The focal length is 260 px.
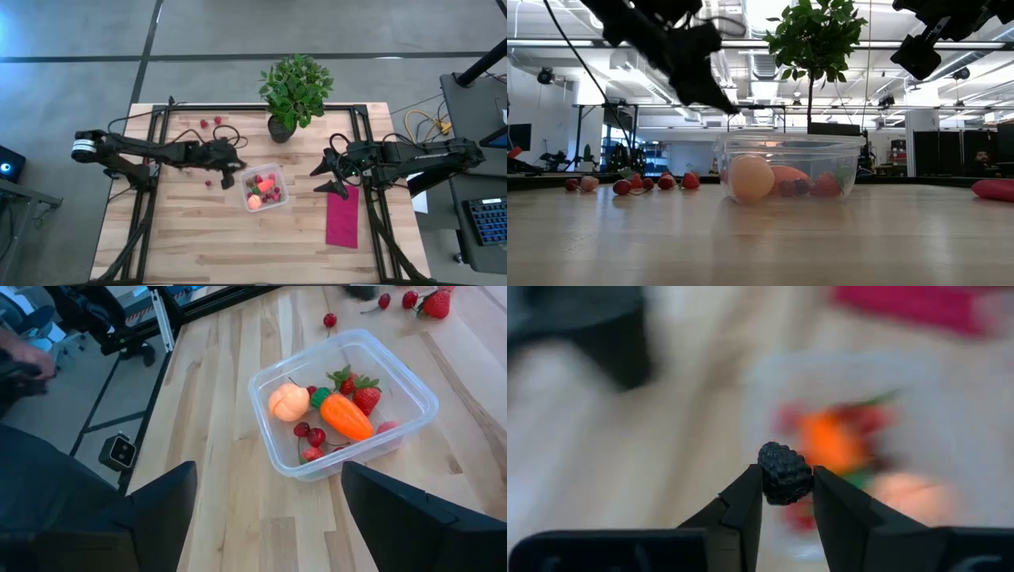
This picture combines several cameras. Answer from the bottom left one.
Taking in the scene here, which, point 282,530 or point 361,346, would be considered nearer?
point 282,530

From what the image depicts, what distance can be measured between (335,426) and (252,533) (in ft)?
0.521

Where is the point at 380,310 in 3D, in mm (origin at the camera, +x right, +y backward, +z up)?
(219, -438, 202)

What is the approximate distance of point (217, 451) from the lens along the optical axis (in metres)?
0.389

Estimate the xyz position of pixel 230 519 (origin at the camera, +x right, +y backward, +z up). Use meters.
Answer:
(-0.028, -0.318, -0.111)

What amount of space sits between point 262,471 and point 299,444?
60mm

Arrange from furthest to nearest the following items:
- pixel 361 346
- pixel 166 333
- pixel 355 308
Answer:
pixel 166 333 → pixel 355 308 → pixel 361 346

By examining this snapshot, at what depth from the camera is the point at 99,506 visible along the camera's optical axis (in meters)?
0.392

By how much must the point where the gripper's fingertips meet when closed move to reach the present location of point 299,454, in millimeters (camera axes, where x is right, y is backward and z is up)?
(48, -215, -13)

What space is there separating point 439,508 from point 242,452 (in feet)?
1.026

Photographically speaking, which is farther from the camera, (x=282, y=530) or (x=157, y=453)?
(x=157, y=453)

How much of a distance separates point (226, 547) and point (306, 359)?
0.851ft

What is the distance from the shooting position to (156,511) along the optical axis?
0.068m

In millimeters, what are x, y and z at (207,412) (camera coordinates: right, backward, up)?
(-79, -451, 30)

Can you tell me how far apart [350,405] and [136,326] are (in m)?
0.689

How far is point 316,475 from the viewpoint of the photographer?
29.2 cm

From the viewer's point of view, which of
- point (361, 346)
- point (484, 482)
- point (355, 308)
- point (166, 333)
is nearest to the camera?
point (484, 482)

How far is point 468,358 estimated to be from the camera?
324 mm

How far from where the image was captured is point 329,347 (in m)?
0.345

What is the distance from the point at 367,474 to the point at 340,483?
0.215m

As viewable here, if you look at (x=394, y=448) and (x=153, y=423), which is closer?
(x=394, y=448)

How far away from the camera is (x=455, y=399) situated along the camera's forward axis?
299mm

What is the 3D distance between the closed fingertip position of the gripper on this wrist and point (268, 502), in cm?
21.4

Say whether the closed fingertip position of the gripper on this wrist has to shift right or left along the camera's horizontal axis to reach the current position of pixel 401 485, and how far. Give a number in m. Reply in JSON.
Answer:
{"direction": "right", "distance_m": 0.037}

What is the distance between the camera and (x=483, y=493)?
0.780ft

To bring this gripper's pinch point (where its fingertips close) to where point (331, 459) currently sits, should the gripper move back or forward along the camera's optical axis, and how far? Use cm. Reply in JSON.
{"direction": "forward", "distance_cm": 13.4}

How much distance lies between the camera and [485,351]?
0.321 meters
